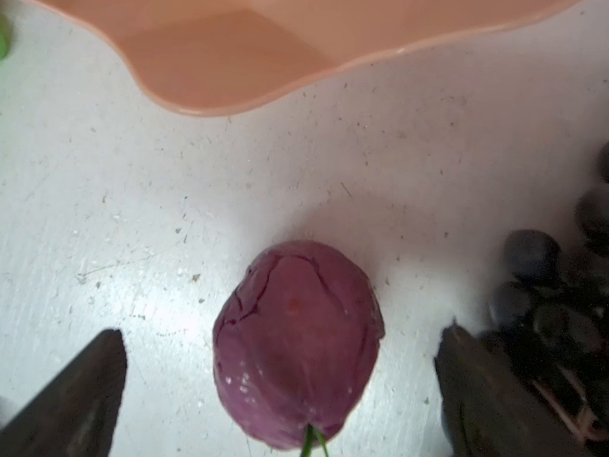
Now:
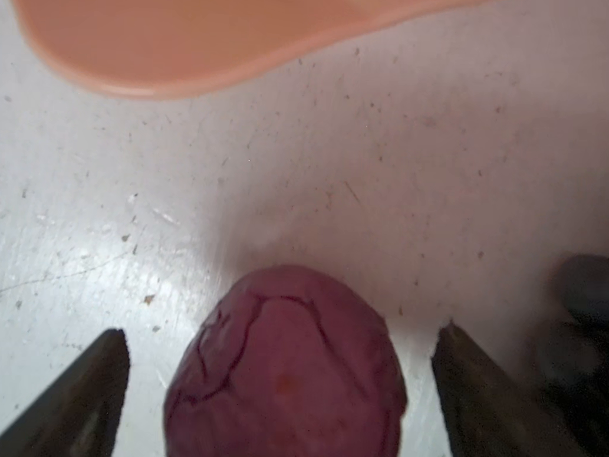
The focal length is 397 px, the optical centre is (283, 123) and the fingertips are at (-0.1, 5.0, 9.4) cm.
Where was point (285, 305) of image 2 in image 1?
[295, 260]
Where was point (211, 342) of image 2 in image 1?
[244, 287]
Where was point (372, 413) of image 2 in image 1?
[353, 327]
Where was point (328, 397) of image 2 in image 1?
[324, 315]
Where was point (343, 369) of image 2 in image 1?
[334, 299]
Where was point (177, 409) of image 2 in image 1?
[222, 329]
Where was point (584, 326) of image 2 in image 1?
[523, 284]
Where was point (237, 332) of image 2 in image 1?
[262, 276]
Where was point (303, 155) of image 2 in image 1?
[309, 164]
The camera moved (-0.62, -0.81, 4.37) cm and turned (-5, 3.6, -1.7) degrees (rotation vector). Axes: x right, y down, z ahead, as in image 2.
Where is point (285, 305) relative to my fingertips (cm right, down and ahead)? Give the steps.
Match in image 1: (295, 260)
Lens distortion: small
With the camera's turn undone = (295, 260) rotated by (5, -3.6, 1.7) degrees = (267, 222)
Disparity in y = 222 - 305 = -83 px
Pixels from centre = 222 - 123 = 99 px
Depth = (focal length × move down - pixels from centre × move ahead) / disparity = (397 × (-0.81) - 99 × 4.37) / (-83) = (-321.57 - 432.63) / (-83) = -754.2 / (-83) = 9.1 cm
Right of the camera ≈ 0.1 cm
Down from the camera ≈ 3.9 cm
From the fingertips = (right, down, depth) - fingertips = (0.1, 3.9, 9.1) - (-0.1, 5.0, 9.4) = (0.2, -1.1, -0.3) cm
Between the fingers? maybe
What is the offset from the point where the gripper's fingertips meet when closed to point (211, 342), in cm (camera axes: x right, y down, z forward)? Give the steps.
Match in image 1: (244, 287)
Lens distortion: small
With the camera's turn undone = (244, 287) rotated by (5, -3.6, 1.7) degrees = (216, 247)
Disparity in y = 247 - 342 = -95 px
Pixels from centre = 247 - 123 = 124 px
Depth = (focal length × move down - pixels from centre × move ahead) / disparity = (397 × (-0.81) - 124 × 4.37) / (-95) = (-321.57 - 541.88) / (-95) = -863.45 / (-95) = 9.1 cm
Right of the camera ≈ -1.6 cm
Down from the camera ≈ 4.7 cm
From the fingertips = (right, down, depth) - fingertips = (-1.6, 4.7, 9.1) - (-0.1, 5.0, 9.4) = (-1.5, -0.3, -0.3) cm
Between the fingers? yes
